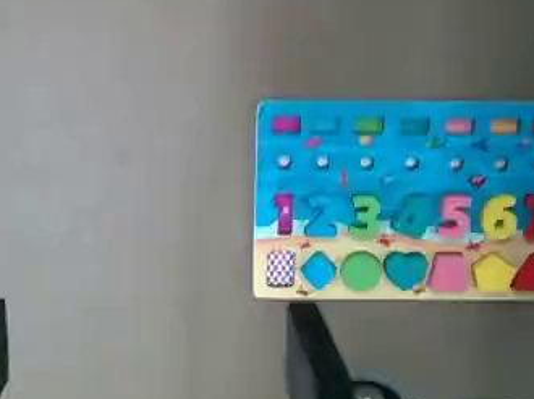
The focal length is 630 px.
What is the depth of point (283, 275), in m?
0.558
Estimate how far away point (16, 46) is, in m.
0.530
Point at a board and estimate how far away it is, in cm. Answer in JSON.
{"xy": [390, 199], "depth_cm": 54.5}
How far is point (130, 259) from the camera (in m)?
0.559
